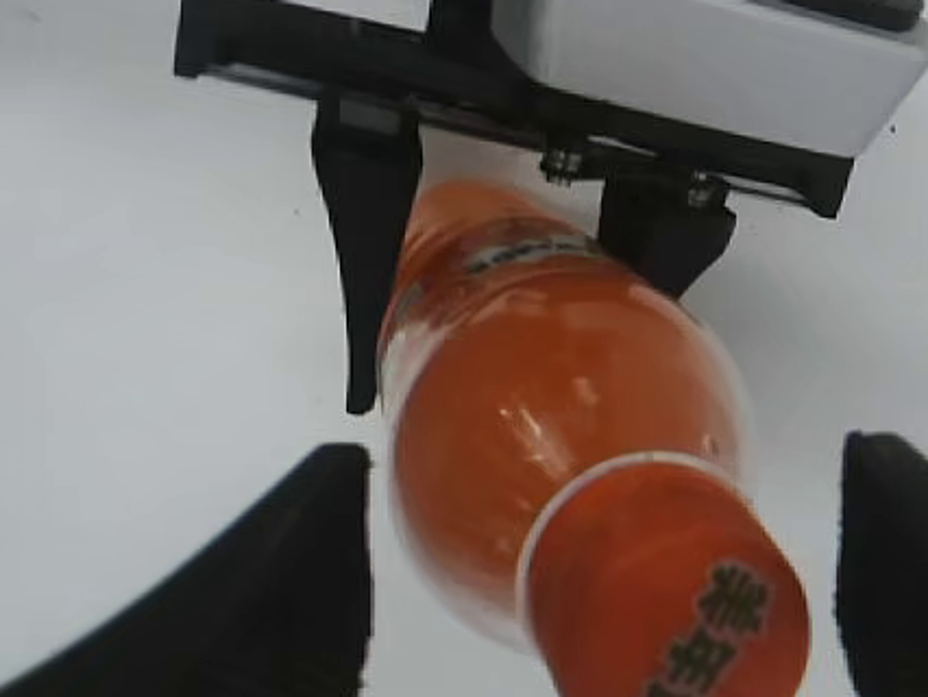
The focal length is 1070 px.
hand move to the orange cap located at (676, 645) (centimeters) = right: 1, down: 1 and back: 1
